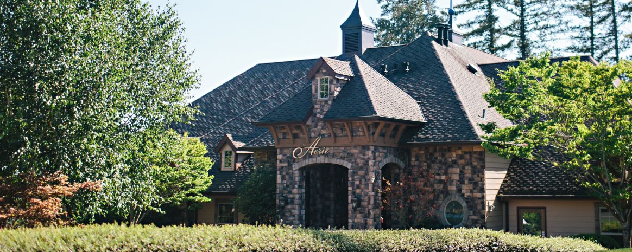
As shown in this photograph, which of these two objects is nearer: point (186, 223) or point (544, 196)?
point (544, 196)

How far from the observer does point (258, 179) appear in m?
24.8

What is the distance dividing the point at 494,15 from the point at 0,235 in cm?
3992

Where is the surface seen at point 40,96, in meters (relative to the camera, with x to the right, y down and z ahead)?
(-7.68, -0.84, 19.24)

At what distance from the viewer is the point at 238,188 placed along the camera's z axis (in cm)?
2591

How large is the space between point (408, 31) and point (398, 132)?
27.4 m

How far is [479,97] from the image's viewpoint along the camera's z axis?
84.8 ft

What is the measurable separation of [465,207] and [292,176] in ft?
19.8

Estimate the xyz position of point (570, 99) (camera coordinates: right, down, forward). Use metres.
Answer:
(7.01, -0.72, 18.03)

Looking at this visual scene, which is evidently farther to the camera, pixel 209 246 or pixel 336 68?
pixel 336 68

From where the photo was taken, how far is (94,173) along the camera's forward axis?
20.9 metres

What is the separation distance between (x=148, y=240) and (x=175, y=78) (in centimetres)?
1222

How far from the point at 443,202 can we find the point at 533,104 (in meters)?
5.44

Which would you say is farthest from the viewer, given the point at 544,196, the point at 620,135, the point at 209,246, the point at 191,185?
the point at 191,185

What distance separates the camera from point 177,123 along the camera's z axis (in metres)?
32.1

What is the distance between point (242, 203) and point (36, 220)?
8175 millimetres

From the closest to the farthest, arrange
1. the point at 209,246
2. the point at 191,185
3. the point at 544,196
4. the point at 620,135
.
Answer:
the point at 209,246
the point at 620,135
the point at 544,196
the point at 191,185

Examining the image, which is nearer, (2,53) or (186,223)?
(2,53)

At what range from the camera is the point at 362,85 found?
75.4 ft

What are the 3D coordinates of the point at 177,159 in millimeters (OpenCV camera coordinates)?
(-4968, 1190, 24399)

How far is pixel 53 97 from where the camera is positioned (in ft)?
64.6

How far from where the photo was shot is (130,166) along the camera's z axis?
72.9 ft

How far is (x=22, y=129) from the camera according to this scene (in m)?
19.1
